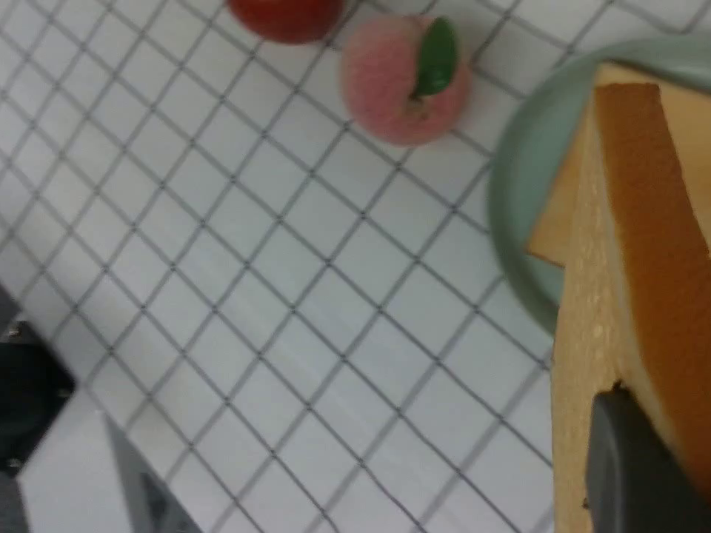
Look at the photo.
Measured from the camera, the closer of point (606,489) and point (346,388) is point (606,489).
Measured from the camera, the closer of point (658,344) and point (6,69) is point (658,344).
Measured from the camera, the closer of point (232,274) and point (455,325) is point (455,325).
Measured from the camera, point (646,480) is 8.0 cm away.
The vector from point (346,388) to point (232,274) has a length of 12.7 cm.
